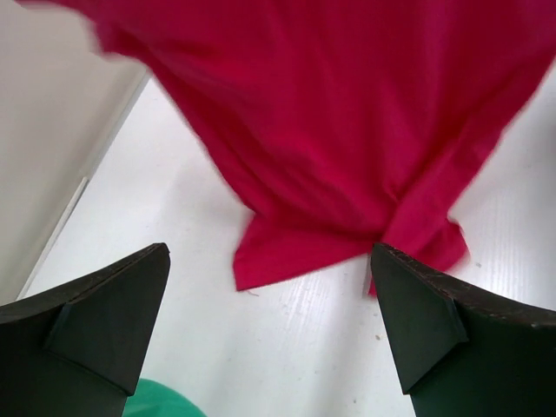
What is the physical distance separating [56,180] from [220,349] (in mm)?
385

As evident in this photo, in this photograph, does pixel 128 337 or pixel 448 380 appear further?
pixel 128 337

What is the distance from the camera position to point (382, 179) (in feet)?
1.148

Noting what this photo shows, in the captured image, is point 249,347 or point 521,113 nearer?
point 249,347

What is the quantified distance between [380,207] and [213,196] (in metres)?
0.241

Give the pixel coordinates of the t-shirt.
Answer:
(347, 114)

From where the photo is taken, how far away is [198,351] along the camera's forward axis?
1.346ft

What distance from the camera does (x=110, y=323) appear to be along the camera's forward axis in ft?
0.330

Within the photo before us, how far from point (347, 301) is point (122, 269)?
331 mm

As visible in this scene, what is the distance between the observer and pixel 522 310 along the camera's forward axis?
0.238 ft

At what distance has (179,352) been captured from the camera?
0.414m

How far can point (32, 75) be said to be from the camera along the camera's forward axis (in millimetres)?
474

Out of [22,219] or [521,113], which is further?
[22,219]

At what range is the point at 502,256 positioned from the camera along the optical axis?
1.273 feet

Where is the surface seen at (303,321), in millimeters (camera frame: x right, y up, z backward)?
(27, -128, -402)

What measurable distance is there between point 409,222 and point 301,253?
0.441 feet

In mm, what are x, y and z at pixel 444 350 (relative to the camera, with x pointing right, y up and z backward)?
(41, -34, -84)

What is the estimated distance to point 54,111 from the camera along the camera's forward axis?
0.514 metres
